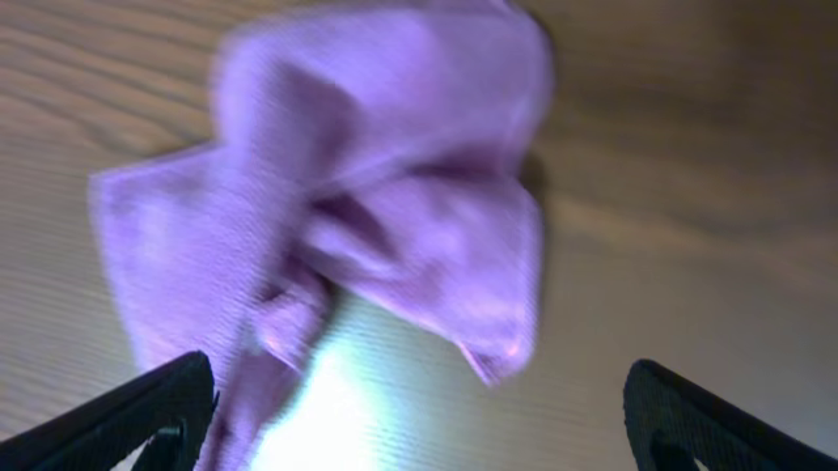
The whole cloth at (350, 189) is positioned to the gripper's left.
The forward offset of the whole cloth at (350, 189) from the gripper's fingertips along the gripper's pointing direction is 11.6 cm.
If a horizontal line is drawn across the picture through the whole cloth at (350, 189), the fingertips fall below it.
